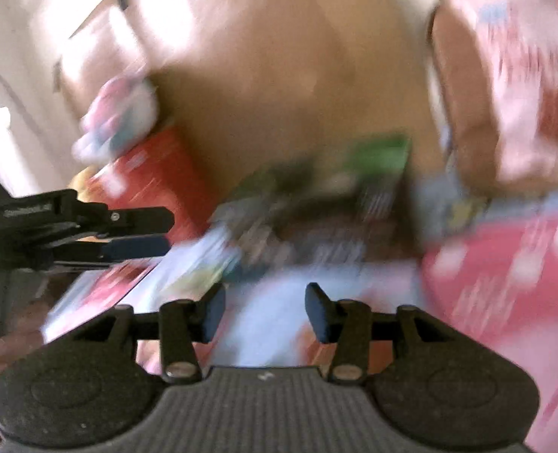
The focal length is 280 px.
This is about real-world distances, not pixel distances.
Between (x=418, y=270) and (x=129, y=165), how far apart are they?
0.432 m

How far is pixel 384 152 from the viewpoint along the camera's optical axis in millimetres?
252

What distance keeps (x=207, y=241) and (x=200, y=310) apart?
35.4 centimetres

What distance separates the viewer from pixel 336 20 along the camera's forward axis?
0.287m

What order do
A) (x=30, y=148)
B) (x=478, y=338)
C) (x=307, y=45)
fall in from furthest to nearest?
(x=30, y=148) → (x=307, y=45) → (x=478, y=338)

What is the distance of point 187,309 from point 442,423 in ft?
0.271

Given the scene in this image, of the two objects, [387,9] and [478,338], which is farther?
[387,9]

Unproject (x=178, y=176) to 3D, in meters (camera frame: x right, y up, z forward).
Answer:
(-0.173, 0.086, 0.456)

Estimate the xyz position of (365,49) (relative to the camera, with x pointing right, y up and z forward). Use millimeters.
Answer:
(116, 230, 303)

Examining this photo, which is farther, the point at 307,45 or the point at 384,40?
the point at 307,45

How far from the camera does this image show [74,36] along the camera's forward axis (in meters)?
0.399

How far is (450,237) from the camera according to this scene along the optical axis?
221 mm

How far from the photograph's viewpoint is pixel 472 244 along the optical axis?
0.199m

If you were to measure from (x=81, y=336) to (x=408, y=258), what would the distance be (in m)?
0.233

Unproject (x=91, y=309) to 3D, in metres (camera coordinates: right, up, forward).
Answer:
(-0.319, -0.146, 0.390)

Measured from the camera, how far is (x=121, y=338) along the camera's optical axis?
6.4 centimetres

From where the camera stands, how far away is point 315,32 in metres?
0.306

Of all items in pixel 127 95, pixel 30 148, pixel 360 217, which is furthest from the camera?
pixel 30 148

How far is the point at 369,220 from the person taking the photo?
218mm

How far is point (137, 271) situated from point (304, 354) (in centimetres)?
36.7

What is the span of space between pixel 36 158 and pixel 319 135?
769 millimetres

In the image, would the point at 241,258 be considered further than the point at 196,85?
No

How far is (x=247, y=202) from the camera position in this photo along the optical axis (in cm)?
26.5
